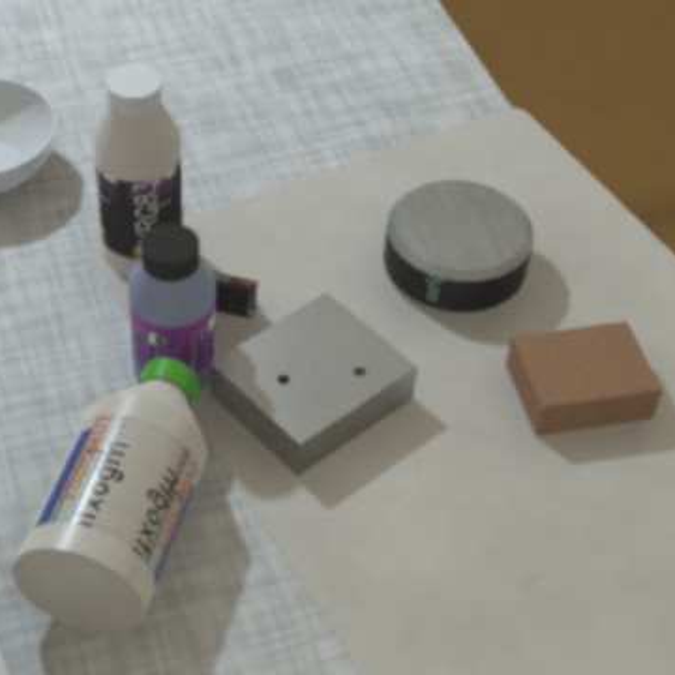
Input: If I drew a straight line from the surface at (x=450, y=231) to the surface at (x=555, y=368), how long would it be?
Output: Approx. 108 millimeters
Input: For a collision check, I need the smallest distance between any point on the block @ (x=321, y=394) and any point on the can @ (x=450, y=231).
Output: Approx. 49 millimeters
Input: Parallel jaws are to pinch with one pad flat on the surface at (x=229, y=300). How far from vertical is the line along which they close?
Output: Approx. 90 degrees
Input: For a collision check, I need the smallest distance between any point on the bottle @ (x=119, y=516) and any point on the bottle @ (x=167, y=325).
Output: Approx. 13 millimeters
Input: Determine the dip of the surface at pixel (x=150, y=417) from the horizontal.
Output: Approx. 14 degrees
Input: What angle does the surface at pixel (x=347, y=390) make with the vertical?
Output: Approx. 90 degrees
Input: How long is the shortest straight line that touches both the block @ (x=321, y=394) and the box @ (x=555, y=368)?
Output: Approx. 58 millimeters
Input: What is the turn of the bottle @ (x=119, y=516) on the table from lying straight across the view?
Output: Approx. 76 degrees
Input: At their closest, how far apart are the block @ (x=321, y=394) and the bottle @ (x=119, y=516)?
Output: Approx. 18 millimeters
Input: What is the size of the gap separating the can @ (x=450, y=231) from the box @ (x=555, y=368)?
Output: Approx. 39 millimeters
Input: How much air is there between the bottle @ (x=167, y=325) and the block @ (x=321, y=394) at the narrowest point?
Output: Approx. 6 millimeters
